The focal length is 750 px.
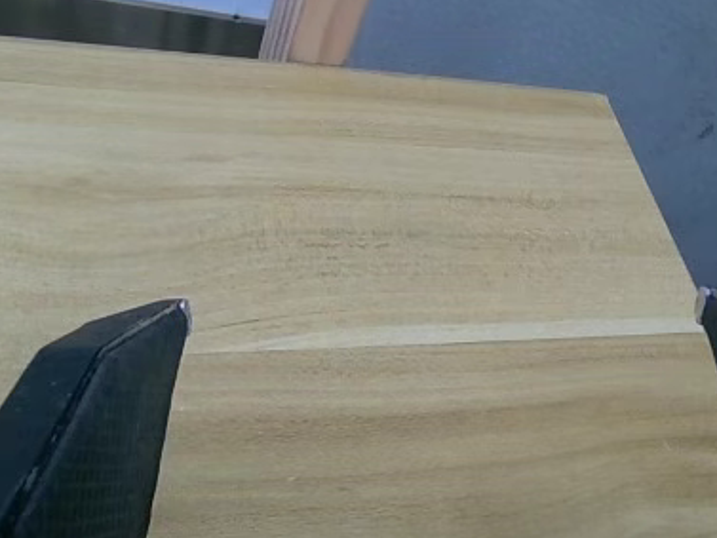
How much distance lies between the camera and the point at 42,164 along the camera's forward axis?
0.580ft

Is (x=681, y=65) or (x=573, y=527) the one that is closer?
(x=573, y=527)

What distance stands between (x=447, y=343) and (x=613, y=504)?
4.8cm

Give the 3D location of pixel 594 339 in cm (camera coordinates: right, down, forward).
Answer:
(5.8, 1.7, 18.2)

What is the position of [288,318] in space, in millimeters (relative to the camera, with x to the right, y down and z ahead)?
(-15, 11, 164)

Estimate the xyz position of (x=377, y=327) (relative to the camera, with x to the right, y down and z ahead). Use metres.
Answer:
(0.004, 0.013, 0.168)

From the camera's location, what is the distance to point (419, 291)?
0.582ft

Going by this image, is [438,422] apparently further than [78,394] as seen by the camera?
Yes

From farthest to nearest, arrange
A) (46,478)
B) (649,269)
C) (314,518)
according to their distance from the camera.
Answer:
(649,269) > (314,518) > (46,478)

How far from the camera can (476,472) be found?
15.2 centimetres

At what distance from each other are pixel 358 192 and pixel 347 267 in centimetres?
2.4

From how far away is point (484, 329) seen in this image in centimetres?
17.5

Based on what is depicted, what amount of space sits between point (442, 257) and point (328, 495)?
0.07m

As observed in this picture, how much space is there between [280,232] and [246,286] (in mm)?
18

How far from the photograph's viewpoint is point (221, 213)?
178mm

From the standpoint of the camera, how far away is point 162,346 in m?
0.10

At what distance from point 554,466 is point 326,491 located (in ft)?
0.16

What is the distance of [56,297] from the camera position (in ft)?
0.52

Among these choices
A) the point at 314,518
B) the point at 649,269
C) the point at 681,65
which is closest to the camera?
the point at 314,518

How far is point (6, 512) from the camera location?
0.06 metres

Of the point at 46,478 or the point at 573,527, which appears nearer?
the point at 46,478

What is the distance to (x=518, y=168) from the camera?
0.21 meters
